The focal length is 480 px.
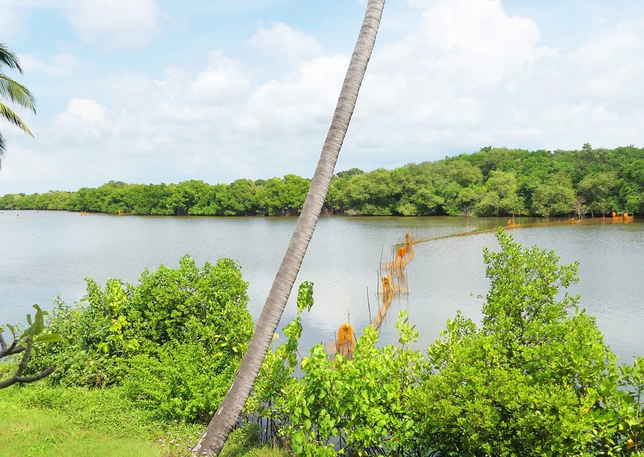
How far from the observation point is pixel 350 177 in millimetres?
79922

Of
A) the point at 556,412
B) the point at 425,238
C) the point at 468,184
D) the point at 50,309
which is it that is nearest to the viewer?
the point at 556,412

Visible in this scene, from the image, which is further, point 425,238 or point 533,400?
point 425,238

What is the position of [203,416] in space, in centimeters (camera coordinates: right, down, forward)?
(-169, 265, 664)

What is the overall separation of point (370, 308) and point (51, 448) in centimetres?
1137

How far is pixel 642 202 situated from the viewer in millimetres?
48157

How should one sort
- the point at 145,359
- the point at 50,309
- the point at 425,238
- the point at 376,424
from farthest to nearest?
the point at 425,238 > the point at 50,309 > the point at 145,359 > the point at 376,424

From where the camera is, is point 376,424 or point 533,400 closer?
point 533,400

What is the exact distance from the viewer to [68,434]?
5963 millimetres

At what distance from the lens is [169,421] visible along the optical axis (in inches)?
256

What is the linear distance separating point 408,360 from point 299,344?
18.4 feet

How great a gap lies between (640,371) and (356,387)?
2.55 m

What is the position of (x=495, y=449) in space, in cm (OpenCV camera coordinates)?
(159, 202, 449)

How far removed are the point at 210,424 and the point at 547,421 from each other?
3427 mm

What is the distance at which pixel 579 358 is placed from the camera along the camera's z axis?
4.32m

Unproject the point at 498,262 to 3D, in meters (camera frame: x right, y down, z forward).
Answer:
(1.98, 0.38, 5.51)

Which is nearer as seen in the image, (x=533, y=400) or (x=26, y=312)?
(x=533, y=400)

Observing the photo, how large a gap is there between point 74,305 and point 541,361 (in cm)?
856

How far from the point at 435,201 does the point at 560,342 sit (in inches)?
2431

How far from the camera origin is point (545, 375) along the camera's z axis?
450cm

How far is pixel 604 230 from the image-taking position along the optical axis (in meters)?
37.9

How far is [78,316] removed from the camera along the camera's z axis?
8463 mm

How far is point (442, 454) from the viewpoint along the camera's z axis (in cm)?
495
